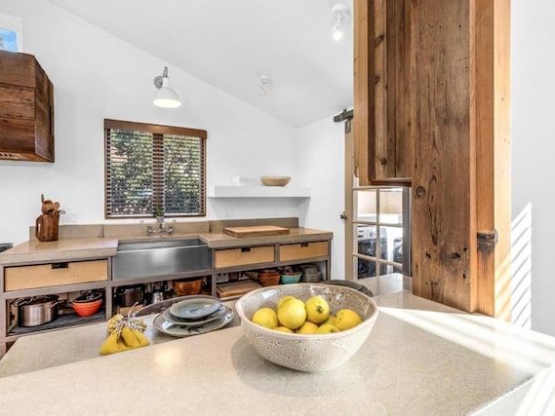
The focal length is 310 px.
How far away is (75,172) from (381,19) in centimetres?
289

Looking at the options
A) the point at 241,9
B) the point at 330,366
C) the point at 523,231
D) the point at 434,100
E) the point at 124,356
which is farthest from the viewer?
the point at 241,9

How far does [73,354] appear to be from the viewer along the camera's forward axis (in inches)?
36.9

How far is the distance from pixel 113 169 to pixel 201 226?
39.7 inches

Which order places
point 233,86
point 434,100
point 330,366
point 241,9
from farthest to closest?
point 233,86
point 241,9
point 434,100
point 330,366

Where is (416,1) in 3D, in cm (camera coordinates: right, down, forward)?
(47, -69, 102)

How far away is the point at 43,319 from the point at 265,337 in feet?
8.28

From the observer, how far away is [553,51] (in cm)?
135

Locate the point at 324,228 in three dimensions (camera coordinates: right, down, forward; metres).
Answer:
(0.52, 0.23, 3.41)

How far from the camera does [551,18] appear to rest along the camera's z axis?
134cm

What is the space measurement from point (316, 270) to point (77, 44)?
3.17 meters

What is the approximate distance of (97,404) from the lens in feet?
1.74

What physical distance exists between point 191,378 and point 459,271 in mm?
813

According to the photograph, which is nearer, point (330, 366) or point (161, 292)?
point (330, 366)

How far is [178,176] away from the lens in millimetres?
3339

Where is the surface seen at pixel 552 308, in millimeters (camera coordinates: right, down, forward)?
(1278, 466, 1397)

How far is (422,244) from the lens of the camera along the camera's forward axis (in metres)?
1.05

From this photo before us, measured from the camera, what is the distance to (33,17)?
2.75 metres

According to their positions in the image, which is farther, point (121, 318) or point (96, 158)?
point (96, 158)

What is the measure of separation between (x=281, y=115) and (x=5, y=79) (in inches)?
94.9

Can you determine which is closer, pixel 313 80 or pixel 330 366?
pixel 330 366

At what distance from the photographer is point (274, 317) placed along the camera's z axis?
0.68 m

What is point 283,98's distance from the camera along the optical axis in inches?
128
